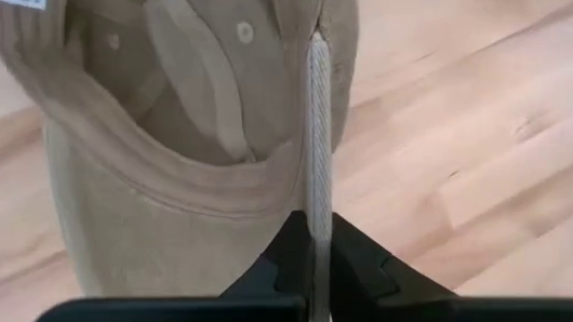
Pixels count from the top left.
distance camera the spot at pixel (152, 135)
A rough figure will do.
~227 millimetres
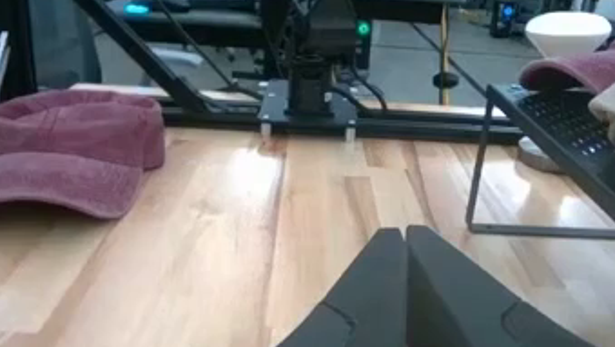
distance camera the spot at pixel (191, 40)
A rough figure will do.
~1206 millimetres
